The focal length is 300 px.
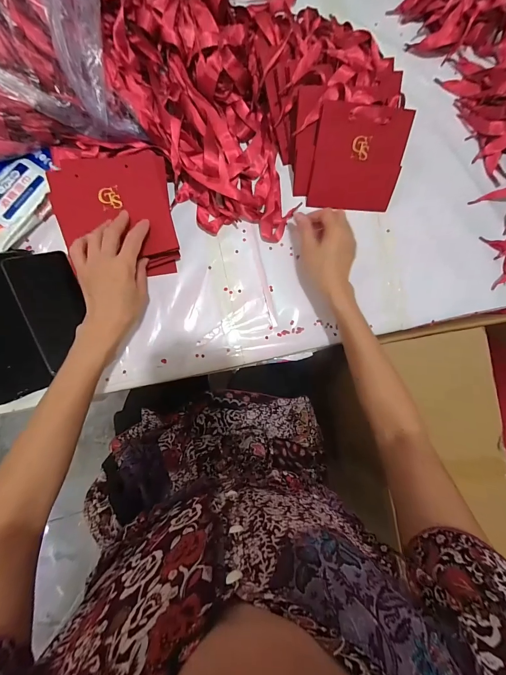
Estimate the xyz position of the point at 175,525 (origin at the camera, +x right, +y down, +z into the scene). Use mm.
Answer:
(-75, 180, 289)

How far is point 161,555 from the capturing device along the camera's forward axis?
0.251 metres

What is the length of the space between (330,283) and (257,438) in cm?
27.5

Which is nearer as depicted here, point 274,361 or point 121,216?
point 121,216

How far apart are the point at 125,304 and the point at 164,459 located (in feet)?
0.796

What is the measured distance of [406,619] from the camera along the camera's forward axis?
20.0 centimetres

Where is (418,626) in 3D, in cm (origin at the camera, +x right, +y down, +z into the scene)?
(10.7, 18.7, 19.6)

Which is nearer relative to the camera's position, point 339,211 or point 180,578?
point 180,578

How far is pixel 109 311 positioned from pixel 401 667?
38.5 centimetres

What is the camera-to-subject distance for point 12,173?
1.378 feet

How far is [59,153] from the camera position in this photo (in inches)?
16.69

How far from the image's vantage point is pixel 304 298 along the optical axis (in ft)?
1.621

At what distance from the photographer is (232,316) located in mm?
473

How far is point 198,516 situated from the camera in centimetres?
29.3

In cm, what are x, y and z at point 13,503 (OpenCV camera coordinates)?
(-22.5, 15.6, 28.4)

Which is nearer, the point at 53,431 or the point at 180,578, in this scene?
the point at 180,578

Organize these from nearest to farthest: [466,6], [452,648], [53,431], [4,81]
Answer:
[452,648], [53,431], [4,81], [466,6]

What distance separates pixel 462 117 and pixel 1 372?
0.847 meters

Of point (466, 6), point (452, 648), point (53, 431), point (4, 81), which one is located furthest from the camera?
point (466, 6)

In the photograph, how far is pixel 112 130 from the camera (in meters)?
0.408

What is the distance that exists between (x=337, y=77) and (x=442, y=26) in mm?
279

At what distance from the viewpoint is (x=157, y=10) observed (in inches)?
16.36

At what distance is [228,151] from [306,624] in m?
0.538
